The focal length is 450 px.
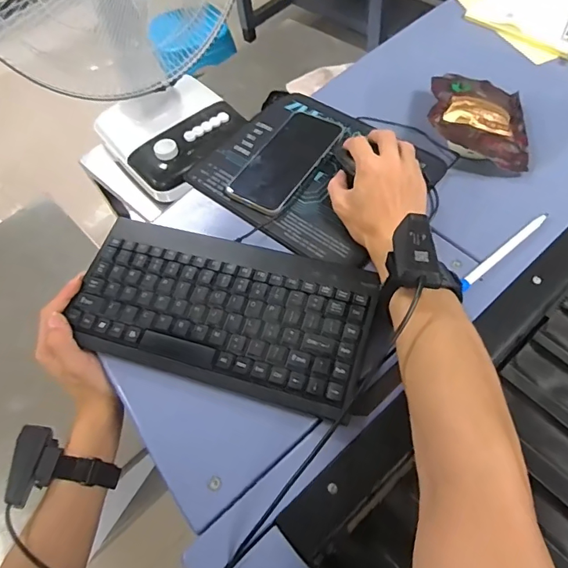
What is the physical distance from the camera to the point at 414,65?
631 millimetres

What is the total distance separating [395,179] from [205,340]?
23.9cm

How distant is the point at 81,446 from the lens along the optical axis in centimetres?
44.2

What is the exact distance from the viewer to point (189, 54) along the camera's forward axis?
2.719 feet

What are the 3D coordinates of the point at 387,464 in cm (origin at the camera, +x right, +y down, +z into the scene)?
(8.5, 14.8, 36.9)

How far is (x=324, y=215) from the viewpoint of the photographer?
0.502m

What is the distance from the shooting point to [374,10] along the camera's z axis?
1521mm

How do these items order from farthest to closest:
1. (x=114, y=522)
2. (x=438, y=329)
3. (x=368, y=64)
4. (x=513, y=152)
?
(x=114, y=522), (x=368, y=64), (x=513, y=152), (x=438, y=329)

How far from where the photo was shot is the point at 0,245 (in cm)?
89.5

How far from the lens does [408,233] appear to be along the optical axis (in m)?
0.361

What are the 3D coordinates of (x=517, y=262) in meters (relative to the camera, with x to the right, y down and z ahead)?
(0.234, -0.021, 0.449)

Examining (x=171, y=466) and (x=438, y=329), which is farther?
(x=171, y=466)

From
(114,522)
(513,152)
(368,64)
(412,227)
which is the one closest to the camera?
(412,227)

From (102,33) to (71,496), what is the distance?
0.765 metres

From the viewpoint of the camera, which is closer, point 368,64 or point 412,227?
point 412,227

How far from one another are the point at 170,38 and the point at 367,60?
375mm

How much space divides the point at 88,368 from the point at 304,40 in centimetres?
114.9

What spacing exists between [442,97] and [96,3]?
0.608 meters

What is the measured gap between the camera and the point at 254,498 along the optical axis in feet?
1.183

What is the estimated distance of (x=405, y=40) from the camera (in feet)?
2.137

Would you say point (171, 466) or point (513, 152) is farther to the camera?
point (513, 152)

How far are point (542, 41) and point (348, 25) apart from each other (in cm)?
196.8

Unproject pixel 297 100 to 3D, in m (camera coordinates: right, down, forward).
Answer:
(0.018, -0.249, 0.609)
